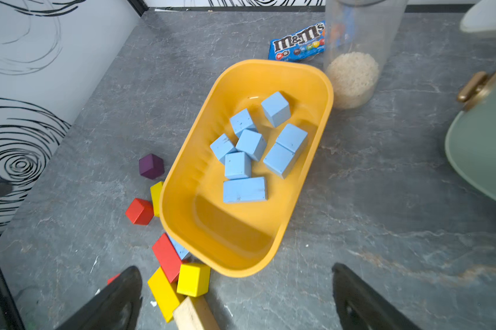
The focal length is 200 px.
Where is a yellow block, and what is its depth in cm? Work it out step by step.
Position in the image: (193, 272)
Opposite edges: (179, 277), (208, 282)
Span in pixels = sqrt((208 - 179)**2 + (282 - 277)**2) = 29 px
Physical span ~ 3.8 cm
Depth = focal length * physical span / span in pixels = 200 * 3.8 / 29 = 26.2 cm
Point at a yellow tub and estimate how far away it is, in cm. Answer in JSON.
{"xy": [233, 234], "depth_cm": 27.2}
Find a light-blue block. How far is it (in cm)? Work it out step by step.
Position in the image: (243, 190)
Opposite edges: (223, 192), (266, 188)
Span in pixels = sqrt((266 - 223)**2 + (192 - 188)**2) = 43 px
Physical span ~ 6.2 cm
Depth = focal length * physical span / span in pixels = 200 * 6.2 / 43 = 28.8 cm
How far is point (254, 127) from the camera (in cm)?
29.3
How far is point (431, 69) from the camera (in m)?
0.250
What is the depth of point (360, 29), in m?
0.174
